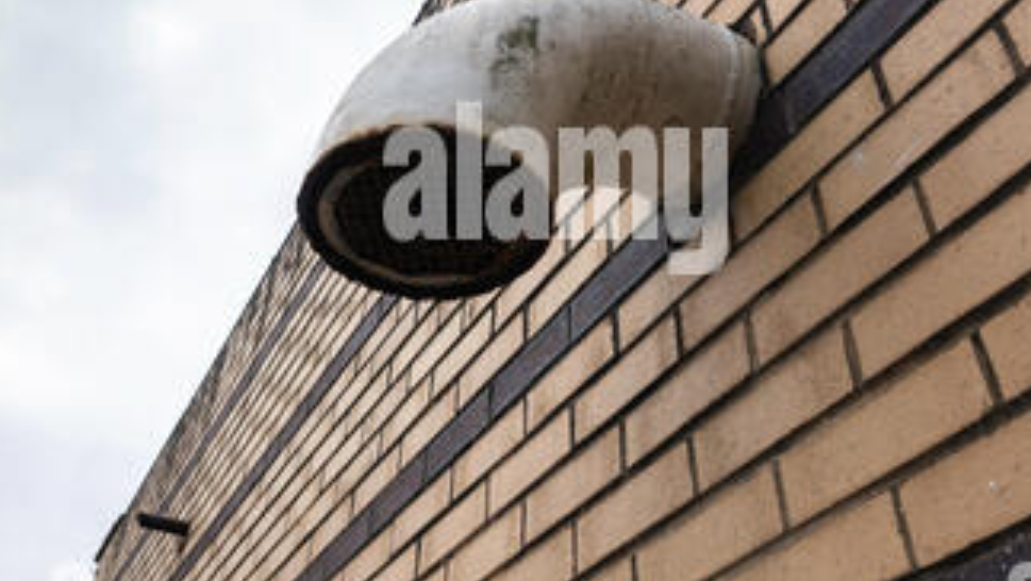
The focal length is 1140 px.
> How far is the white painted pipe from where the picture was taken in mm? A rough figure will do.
876
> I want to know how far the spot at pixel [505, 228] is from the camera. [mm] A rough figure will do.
902
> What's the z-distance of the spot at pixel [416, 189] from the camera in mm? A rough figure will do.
876
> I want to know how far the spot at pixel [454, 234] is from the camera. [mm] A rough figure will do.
900
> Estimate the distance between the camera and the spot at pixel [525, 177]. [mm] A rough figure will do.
870
